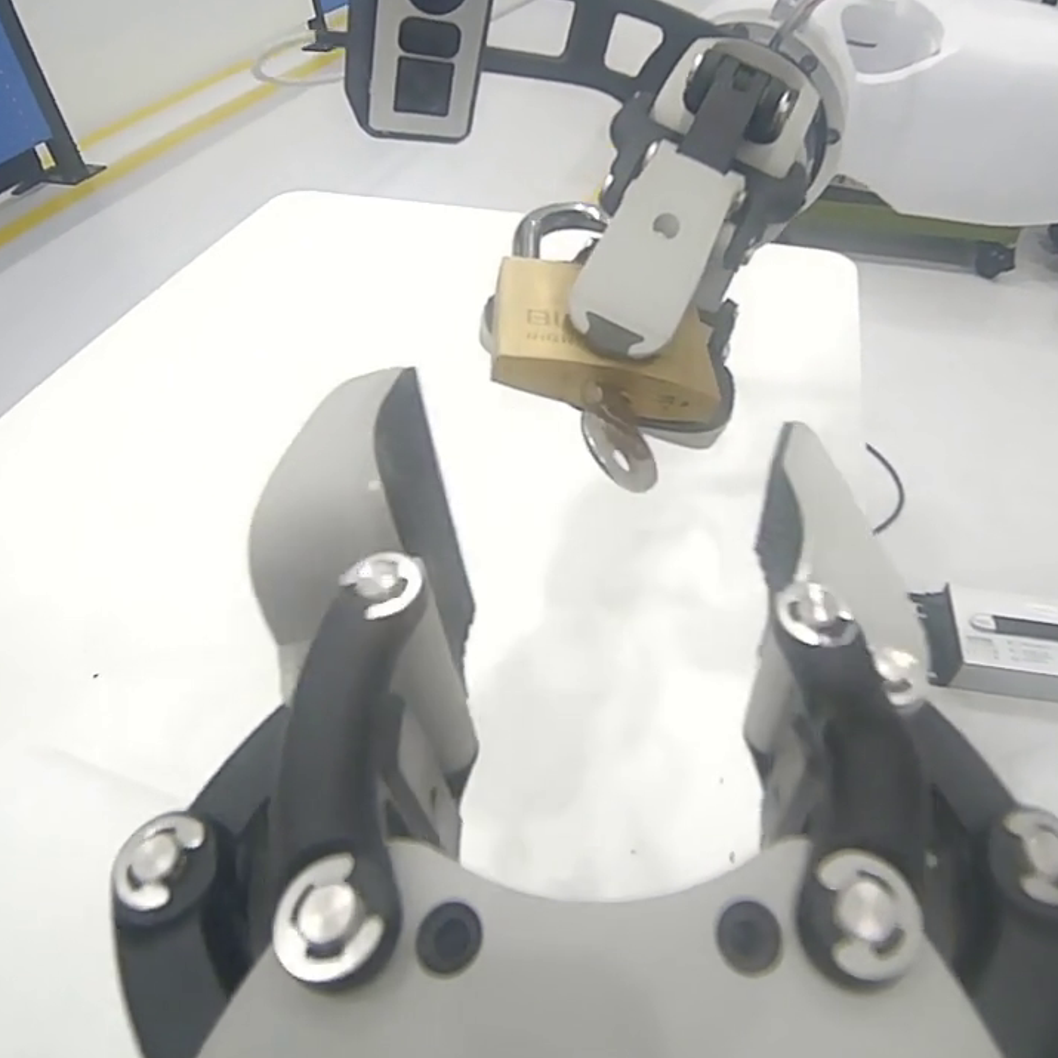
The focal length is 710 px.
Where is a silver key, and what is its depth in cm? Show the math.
Position in the image: (622, 456)
Edges: (591, 404), (645, 490)
Span in pixels = √((645 - 591)² + (490 - 404)²) = 102 px
True span ≈ 1.9 cm
Distance from the camera = focal length · true span / span in pixels = 710 · 1.9 / 102 = 13.2 cm
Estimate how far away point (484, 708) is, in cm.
33.9
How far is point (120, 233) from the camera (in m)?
1.914
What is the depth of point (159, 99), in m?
2.456
